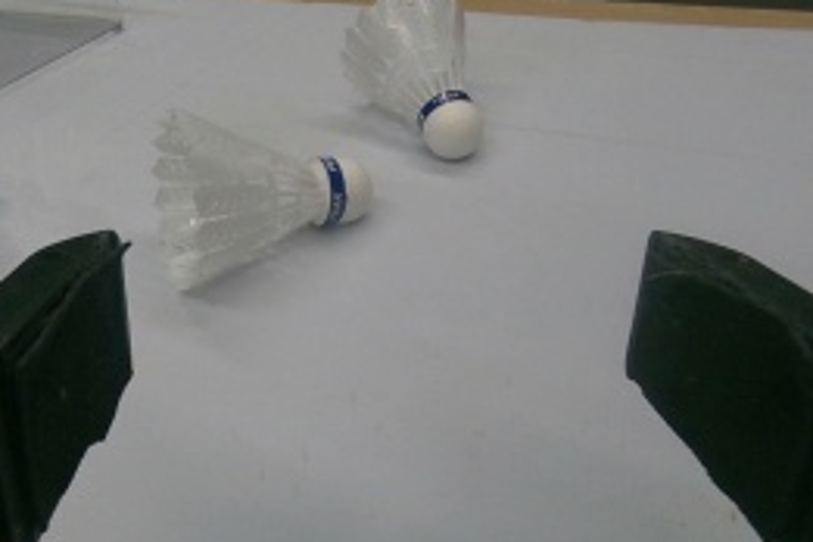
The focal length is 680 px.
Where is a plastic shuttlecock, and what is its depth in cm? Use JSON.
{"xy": [403, 54], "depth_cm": 30.1}
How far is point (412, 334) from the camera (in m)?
0.22
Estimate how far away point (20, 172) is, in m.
0.33
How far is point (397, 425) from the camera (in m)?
0.19
